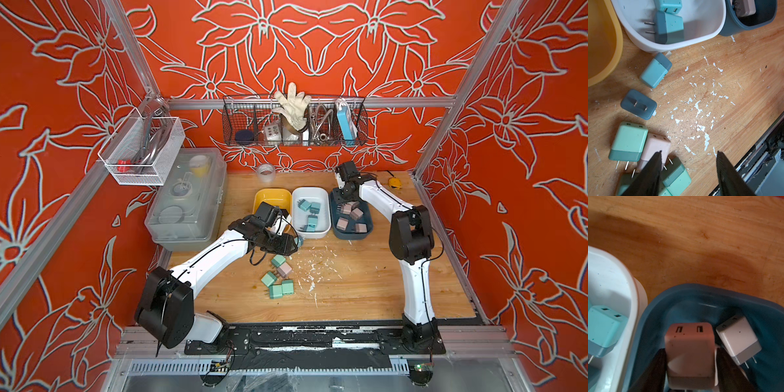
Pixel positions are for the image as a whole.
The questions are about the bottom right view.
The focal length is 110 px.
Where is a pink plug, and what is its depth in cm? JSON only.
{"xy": [689, 341], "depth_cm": 8.0}
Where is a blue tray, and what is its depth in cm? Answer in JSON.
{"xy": [775, 315], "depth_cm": 11.3}
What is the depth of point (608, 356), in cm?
15.3
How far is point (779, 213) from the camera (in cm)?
18.7
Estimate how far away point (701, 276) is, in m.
0.167
